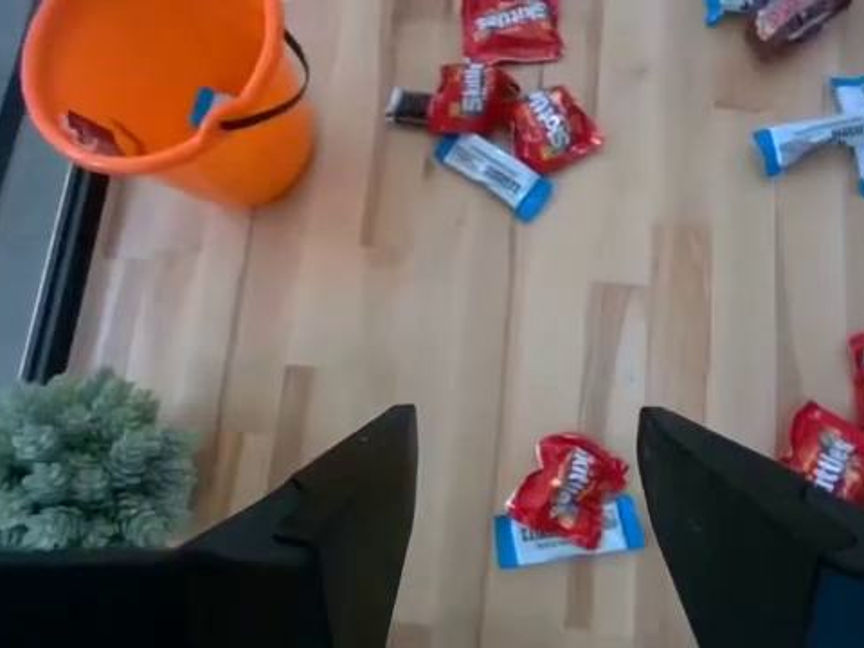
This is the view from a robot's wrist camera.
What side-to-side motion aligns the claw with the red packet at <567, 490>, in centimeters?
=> Looks like 4.7 centimeters right.
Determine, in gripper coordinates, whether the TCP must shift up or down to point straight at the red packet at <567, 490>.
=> It's down.
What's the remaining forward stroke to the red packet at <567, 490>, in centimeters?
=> 21.9 centimeters or so.
